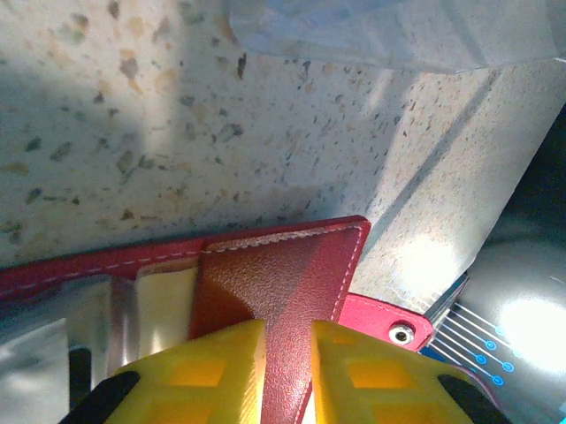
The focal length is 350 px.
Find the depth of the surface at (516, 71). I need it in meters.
About 0.198 m
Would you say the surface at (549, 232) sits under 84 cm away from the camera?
Yep
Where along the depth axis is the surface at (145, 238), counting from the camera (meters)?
About 0.064 m
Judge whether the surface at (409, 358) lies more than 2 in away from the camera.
Yep
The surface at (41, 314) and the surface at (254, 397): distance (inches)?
About 1.7 in
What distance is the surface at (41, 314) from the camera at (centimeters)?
About 4.9 cm
